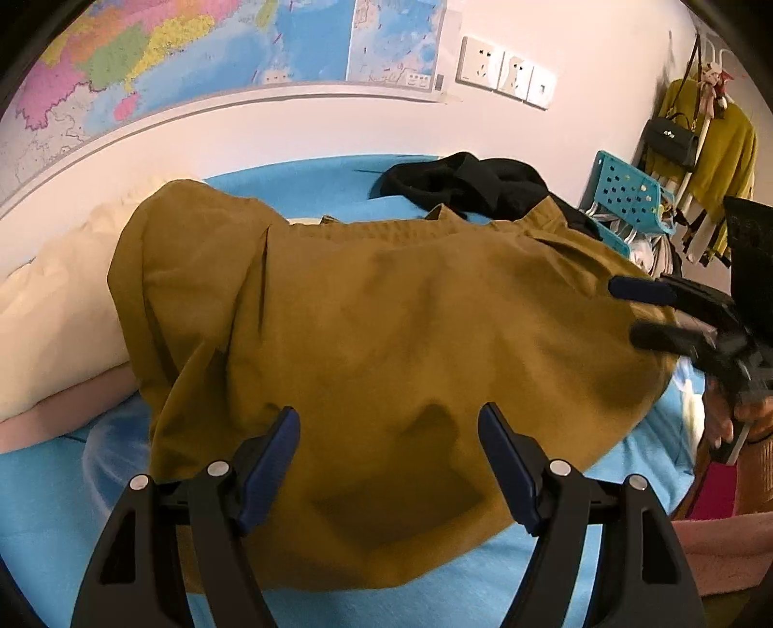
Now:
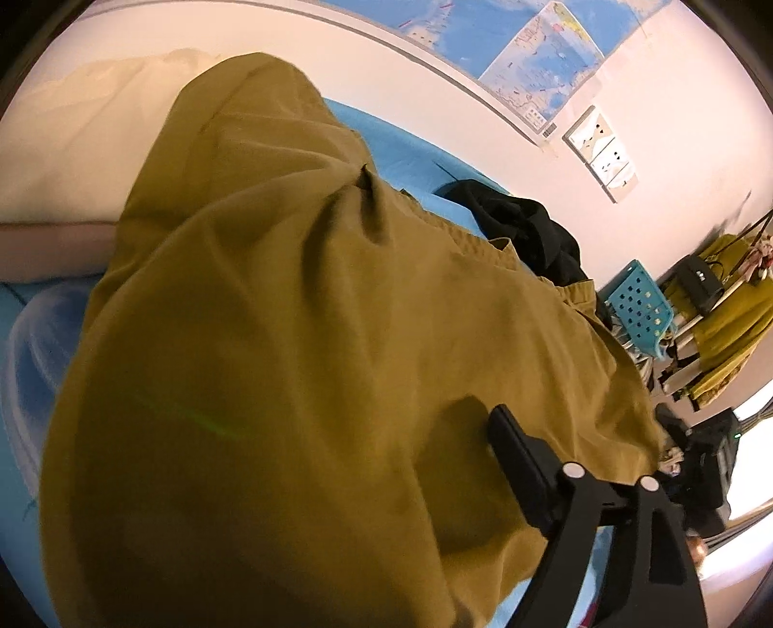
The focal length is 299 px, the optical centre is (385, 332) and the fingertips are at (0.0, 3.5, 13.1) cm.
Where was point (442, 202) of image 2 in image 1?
[371, 205]
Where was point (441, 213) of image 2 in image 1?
[368, 217]
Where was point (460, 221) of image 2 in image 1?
[389, 213]
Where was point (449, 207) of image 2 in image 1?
[379, 205]
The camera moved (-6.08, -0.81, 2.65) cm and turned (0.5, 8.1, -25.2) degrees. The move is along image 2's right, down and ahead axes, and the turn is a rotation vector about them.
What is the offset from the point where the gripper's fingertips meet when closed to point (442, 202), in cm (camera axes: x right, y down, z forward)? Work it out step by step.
In image 1: (371, 205)
Lens distortion: small
With the camera's turn undone = (371, 205) rotated by (-0.5, -8.1, 25.2) degrees = (385, 205)
Shift in x = 385 - 442 = -57 px
Pixels from centre = 385 - 385 = 0 px
Depth = (focal length * move right - pixels from centre * move ahead) / shift = (299 * (-6.08) - 0 * 2.65) / (-57) = (-1817.92 - 0) / (-57) = -1817.92 / (-57) = 31.9 cm
Right of the camera ≈ 6.6 cm
Down from the camera ≈ -15.1 cm
From the fingertips = (right, down, depth) - fingertips = (6.6, -15.1, 31.9) - (0.0, 3.5, 13.1) = (6.6, -18.6, 18.8) cm
Between the fingers? no
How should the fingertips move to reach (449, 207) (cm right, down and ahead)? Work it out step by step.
In image 1: (379, 205)
Lens distortion: small
With the camera's turn undone = (379, 205) rotated by (-0.5, -8.1, 25.2) degrees = (392, 208)
Shift in x = 392 - 449 = -57 px
Pixels from centre = 392 - 385 = 7 px
Depth = (focal length * move right - pixels from centre * move ahead) / shift = (299 * (-6.08) - 7 * 2.65) / (-57) = (-1817.92 - 18.55) / (-57) = -1836.47 / (-57) = 32.2 cm
Right of the camera ≈ 7.5 cm
Down from the camera ≈ -14.6 cm
From the fingertips = (right, down, depth) - fingertips = (7.5, -14.6, 32.2) - (0.0, 3.5, 13.1) = (7.5, -18.1, 19.1) cm
Between the fingers? no
